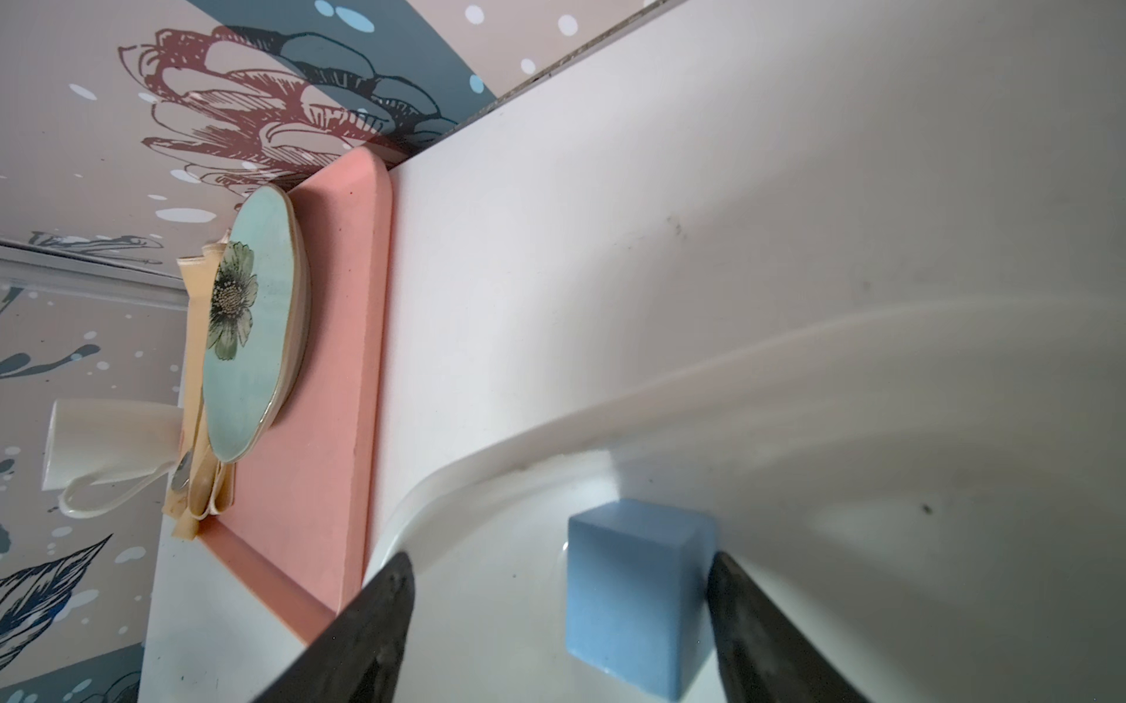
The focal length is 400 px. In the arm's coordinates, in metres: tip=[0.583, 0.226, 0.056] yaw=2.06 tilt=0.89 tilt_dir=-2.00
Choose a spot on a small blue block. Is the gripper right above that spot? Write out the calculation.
Small blue block: at (639, 548)
Spot straight below the gripper: (571, 568)
Offset right in the picture ≈ 0.019 m
Offset up in the picture ≈ 0.007 m
Picture right, in the arm's axes = (cos(yaw), sin(yaw)) = (cos(2.06), sin(2.06)) = (-0.470, 0.883)
Picture up, in the arm's axes = (-sin(yaw), cos(yaw)) = (-0.883, -0.470)
Move = offset right × picture right + offset up × picture up = 0.019 × (-0.470, 0.883) + 0.007 × (-0.883, -0.470) = (-0.015, 0.013) m
Target = tip + move = (0.583, 0.226) + (-0.015, 0.013) = (0.568, 0.239) m
Length of the move = √((-0.015)² + 0.013²) = 0.01985 m
Lined up (within 0.02 m)? 0.01985 < 0.02, so yes
